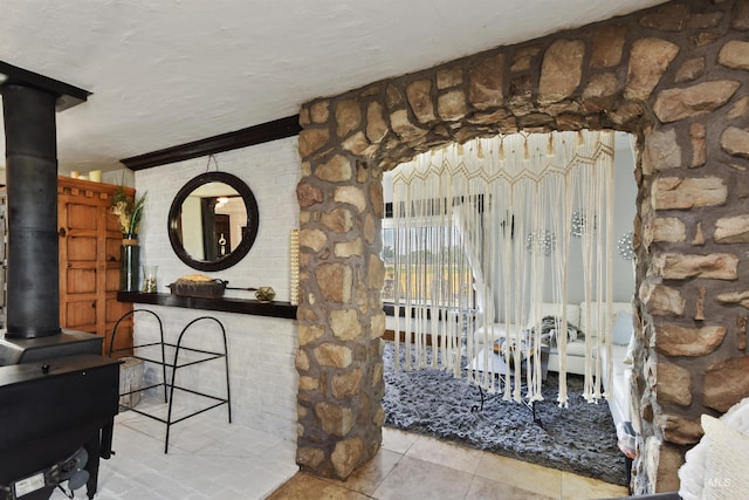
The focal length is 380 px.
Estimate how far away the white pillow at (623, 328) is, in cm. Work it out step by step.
Edge pixels: (626, 311), (619, 345)
True span ≈ 35.5 cm
Apparent span = √((626 - 619)² + (345 - 311)²) = 35 px
Depth = focal length · true span / apparent span = 380 · 35.5 / 35 = 385.4 cm
